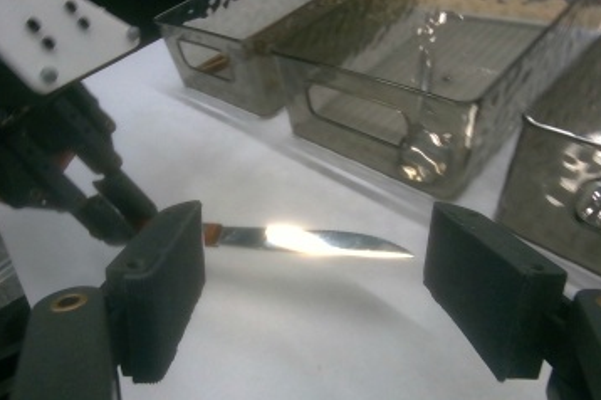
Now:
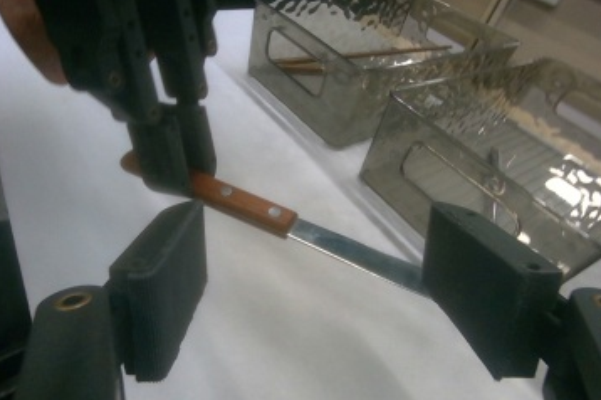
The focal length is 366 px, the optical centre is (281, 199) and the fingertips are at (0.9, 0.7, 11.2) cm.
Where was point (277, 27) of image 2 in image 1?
[181, 37]
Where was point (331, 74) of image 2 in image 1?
[233, 58]
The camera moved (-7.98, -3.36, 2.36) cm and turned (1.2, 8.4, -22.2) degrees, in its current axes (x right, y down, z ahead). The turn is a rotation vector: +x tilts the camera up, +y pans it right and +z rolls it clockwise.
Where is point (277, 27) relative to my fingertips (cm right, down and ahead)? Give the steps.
In image 1: (181, 37)
Lens distortion: small
Corrected for the turn = (181, 37) rotated by (-1.2, -8.4, 22.2) degrees = (194, 3)
Parallax in x = 194 - 277 = -83 px
Pixels from centre = 194 - 281 = -87 px
Depth = (focal length * move right - pixels from centre * move ahead) / parallax = (366 * (-7.98) - (-87) * 2.36) / (-83) = (-2920.68 - (-205.32)) / (-83) = -2715.36 / (-83) = 32.7 cm
Right of the camera = (x - centre x) * depth / focal length = (277 - 281) * 32.7 / 366 = -0.4 cm
Down from the camera = (y - centre y) * depth / focal length = (27 - 199) * 32.7 / 366 = -15.4 cm
From the fingertips = (right, down, depth) - fingertips = (-0.4, -15.4, 32.7) - (0.9, 0.7, 11.2) = (-1.3, -16.1, 21.5) cm
Between the fingers? no
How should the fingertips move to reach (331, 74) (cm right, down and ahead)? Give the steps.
In image 1: (233, 58)
Lens distortion: small
Corrected for the turn = (233, 58) rotated by (-1.2, -8.4, 22.2) degrees = (236, 46)
Parallax in x = 236 - 331 = -95 px
Pixels from centre = 236 - 281 = -45 px
Depth = (focal length * move right - pixels from centre * move ahead) / parallax = (366 * (-7.98) - (-45) * 2.36) / (-95) = (-2920.68 - (-106.2)) / (-95) = -2814.48 / (-95) = 29.6 cm
Right of the camera = (x - centre x) * depth / focal length = (331 - 281) * 29.6 / 366 = 4.0 cm
Down from the camera = (y - centre y) * depth / focal length = (74 - 199) * 29.6 / 366 = -10.1 cm
From the fingertips = (right, down, depth) - fingertips = (4.0, -10.1, 29.6) - (0.9, 0.7, 11.2) = (3.1, -10.8, 18.4) cm
Between the fingers? no
